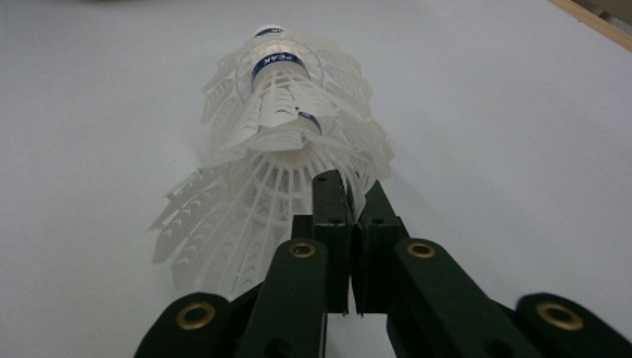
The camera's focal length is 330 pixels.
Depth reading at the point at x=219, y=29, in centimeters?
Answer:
19.8 cm.
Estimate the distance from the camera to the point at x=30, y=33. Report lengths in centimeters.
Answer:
17.2 cm.
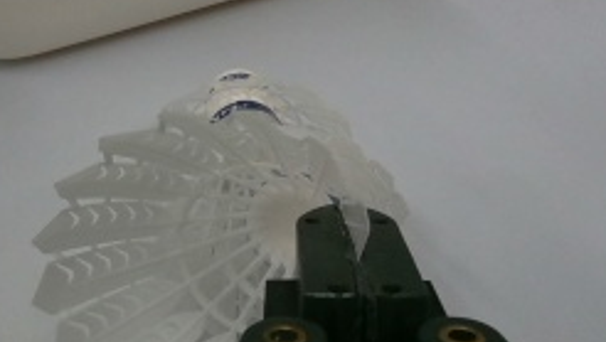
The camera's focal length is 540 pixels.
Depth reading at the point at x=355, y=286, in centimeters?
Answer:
8.1 cm.
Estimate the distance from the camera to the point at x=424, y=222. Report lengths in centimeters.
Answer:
18.0 cm.
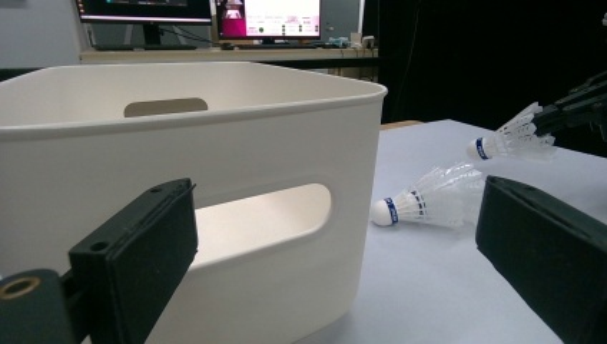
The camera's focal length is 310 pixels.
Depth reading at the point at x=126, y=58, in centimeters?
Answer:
120.7 cm.
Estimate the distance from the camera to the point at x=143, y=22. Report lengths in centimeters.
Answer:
150.5 cm.
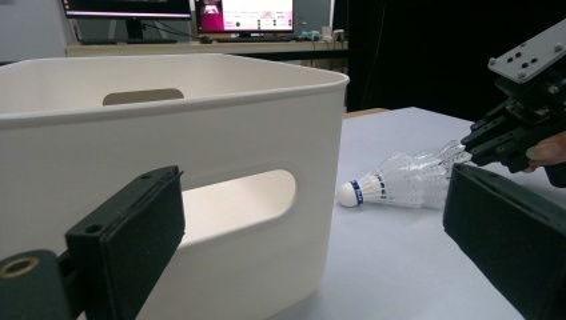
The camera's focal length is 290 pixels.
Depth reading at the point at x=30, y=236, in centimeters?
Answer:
9.6 cm.
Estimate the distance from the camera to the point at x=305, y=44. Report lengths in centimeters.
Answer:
156.6 cm.
